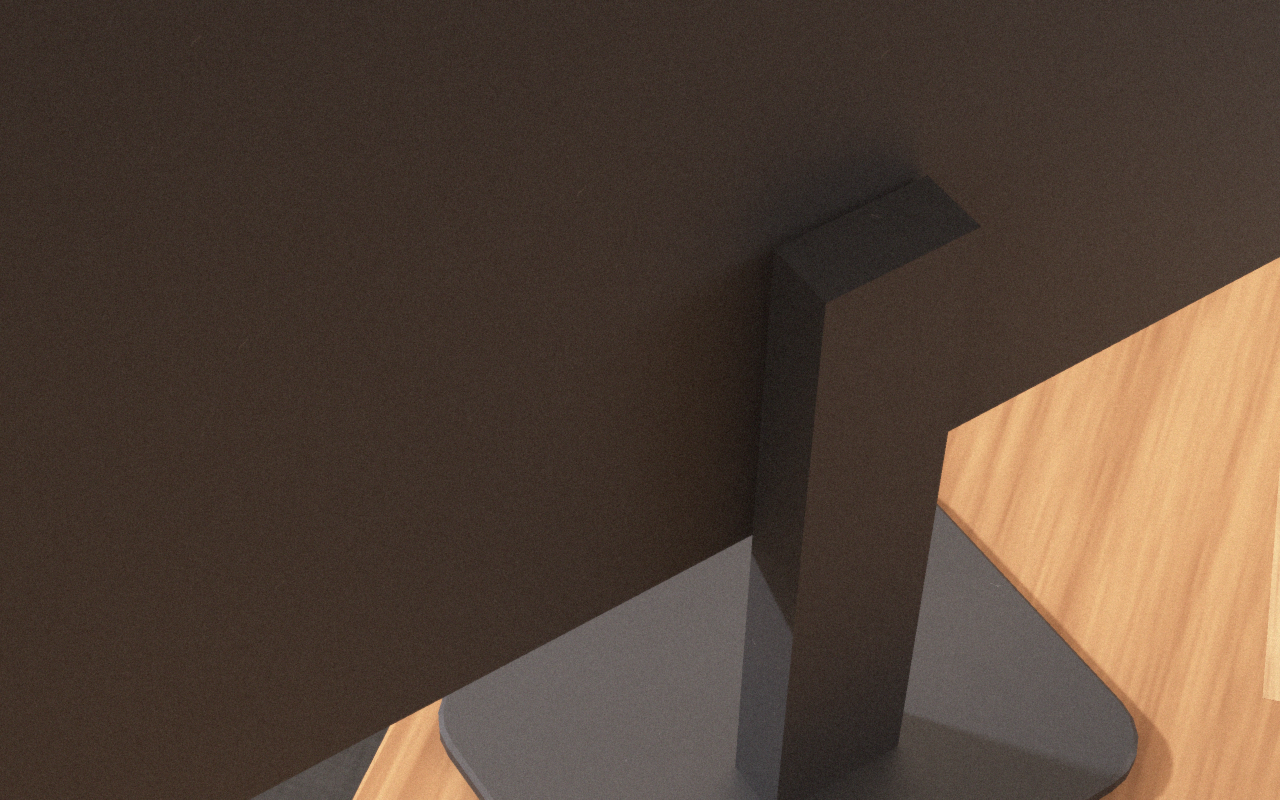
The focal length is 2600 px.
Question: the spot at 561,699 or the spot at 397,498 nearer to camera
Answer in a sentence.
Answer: The spot at 397,498 is nearer.

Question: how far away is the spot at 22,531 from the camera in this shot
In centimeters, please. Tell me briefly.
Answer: 63.5 centimeters or so.

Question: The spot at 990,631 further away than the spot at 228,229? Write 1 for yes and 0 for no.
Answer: 1

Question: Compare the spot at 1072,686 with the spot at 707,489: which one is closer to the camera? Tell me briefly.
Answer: Going with the spot at 707,489.

